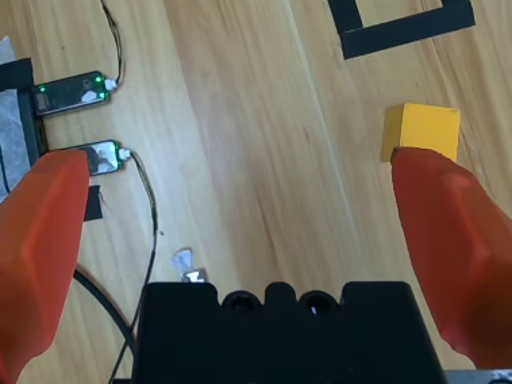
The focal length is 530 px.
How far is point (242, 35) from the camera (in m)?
0.399
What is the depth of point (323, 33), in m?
0.397
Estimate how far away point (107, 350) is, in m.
0.385
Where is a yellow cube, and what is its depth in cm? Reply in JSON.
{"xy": [419, 126], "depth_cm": 35.1}
